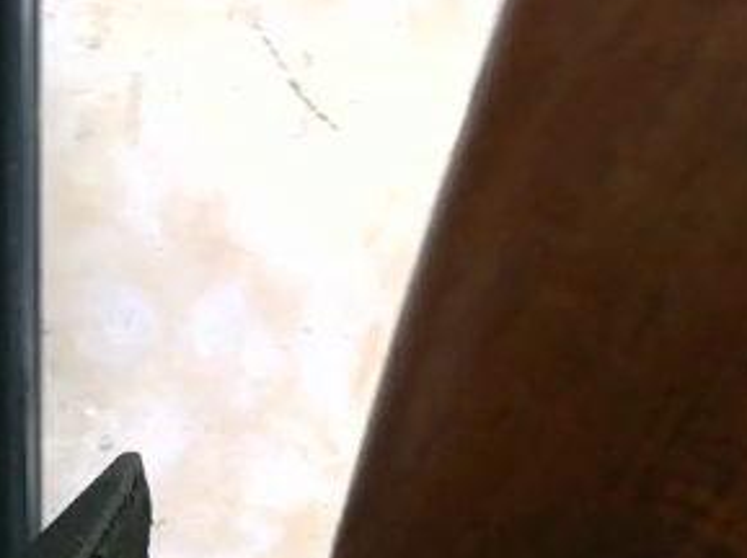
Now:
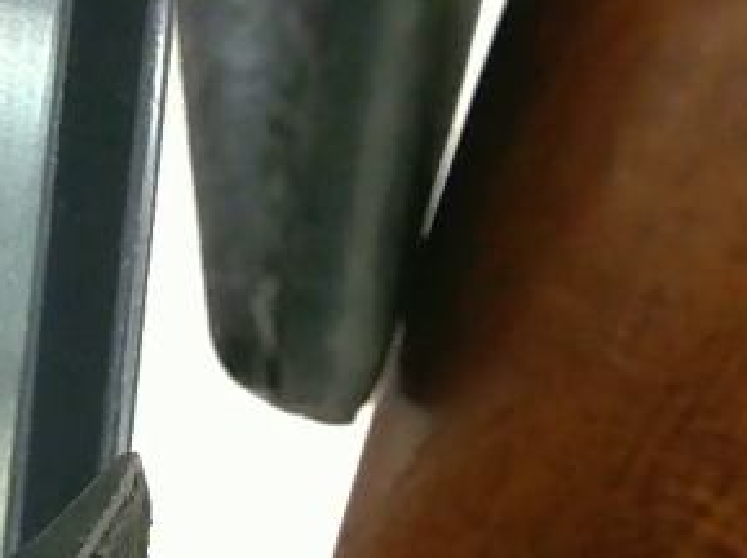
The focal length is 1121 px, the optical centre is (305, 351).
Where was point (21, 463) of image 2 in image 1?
out of view
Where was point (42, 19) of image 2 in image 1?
out of view
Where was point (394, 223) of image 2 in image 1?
moved
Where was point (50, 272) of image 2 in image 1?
out of view
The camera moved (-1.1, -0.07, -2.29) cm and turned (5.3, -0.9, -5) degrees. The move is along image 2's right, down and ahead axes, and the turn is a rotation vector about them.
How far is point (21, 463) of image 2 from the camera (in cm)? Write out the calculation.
Match in image 1: out of view, so can't triangulate
Depth ≈ 24.1 cm
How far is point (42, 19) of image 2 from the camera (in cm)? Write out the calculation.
Match in image 1: out of view, so can't triangulate
Depth ≈ 24.3 cm
